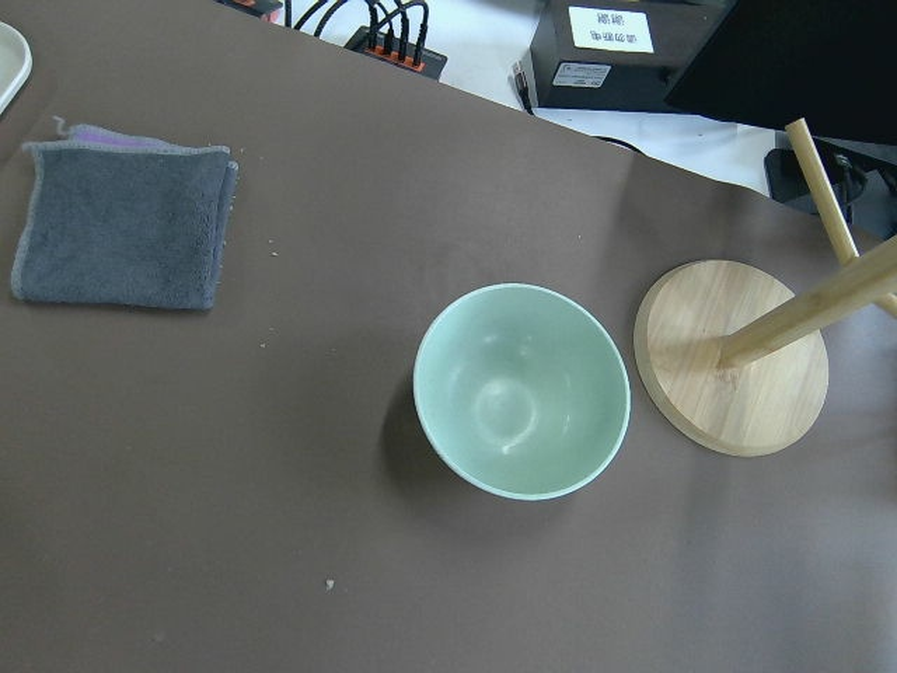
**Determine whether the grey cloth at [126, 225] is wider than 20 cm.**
No

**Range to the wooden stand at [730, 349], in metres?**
Approx. 0.461 m

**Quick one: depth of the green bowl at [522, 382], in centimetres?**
Approx. 43.7 cm

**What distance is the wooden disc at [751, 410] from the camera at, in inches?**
Approx. 18.1 in

